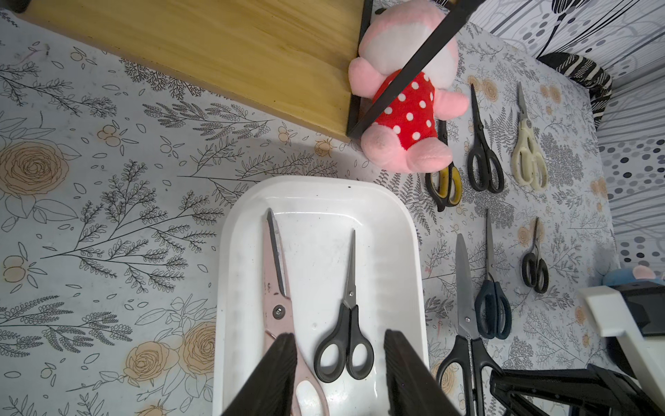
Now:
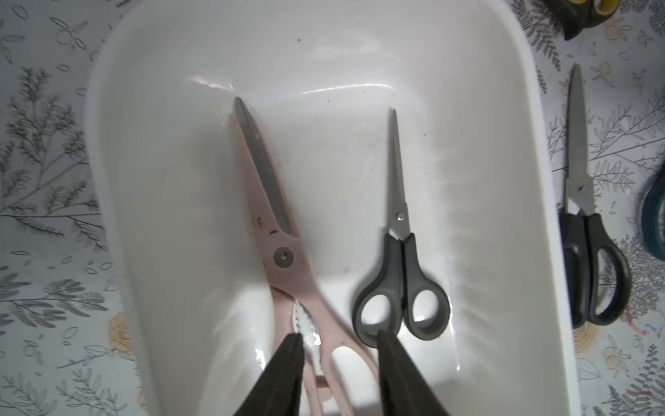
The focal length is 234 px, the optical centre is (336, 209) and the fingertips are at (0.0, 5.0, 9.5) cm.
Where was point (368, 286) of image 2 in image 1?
[327, 337]
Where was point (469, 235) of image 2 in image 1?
[387, 310]
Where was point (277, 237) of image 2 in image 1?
[277, 297]
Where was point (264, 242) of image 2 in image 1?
[269, 299]
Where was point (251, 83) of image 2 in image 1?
[280, 203]
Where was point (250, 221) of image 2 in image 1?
[262, 284]
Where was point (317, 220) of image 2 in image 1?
[302, 289]
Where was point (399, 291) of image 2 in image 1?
[345, 343]
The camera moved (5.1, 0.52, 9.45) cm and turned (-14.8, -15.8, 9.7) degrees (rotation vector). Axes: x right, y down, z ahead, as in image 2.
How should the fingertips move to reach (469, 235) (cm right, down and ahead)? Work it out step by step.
In image 1: (387, 310)
Lens distortion: small
With the camera's turn undone = (387, 310) rotated by (14.8, 15.8, -9.7) degrees = (467, 235)
Parallax in x = 467 - 469 = -2 px, too small to triangulate
Depth ≈ 14.2 cm
Right of the camera = (x - centre x) × depth / focal length = (469 - 336) × 14.2 / 234 = 8.1 cm
Down from the camera = (y - centre y) × depth / focal length = (235 - 209) × 14.2 / 234 = 1.6 cm
From the fingertips = (right, down, depth) - fingertips = (8.1, 1.6, 14.2) - (0.0, 5.0, 9.5) = (8.1, -3.4, 4.7) cm
Would the fingertips close on that exact spot? no
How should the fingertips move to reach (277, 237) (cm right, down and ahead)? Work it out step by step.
In image 1: (277, 297)
Lens distortion: small
With the camera's turn undone = (277, 297) rotated by (14.8, 15.8, -9.7) degrees = (354, 234)
Parallax in x = 354 - 277 = 77 px
Pixels from centre = 354 - 336 = 18 px
Depth = (focal length × move right - pixels from centre × move ahead) / parallax = (234 × 5.1 - 18 × 9.45) / 77 = (1193.4 - 170.1) / 77 = 1023.3 / 77 = 13.3 cm
Right of the camera = (x - centre x) × depth / focal length = (277 - 336) × 13.3 / 234 = -3.4 cm
Down from the camera = (y - centre y) × depth / focal length = (237 - 209) × 13.3 / 234 = 1.6 cm
From the fingertips = (right, down, depth) - fingertips = (-3.4, 1.6, 13.3) - (0.0, 5.0, 9.5) = (-3.4, -3.4, 3.8) cm
Would the fingertips close on that exact spot? no
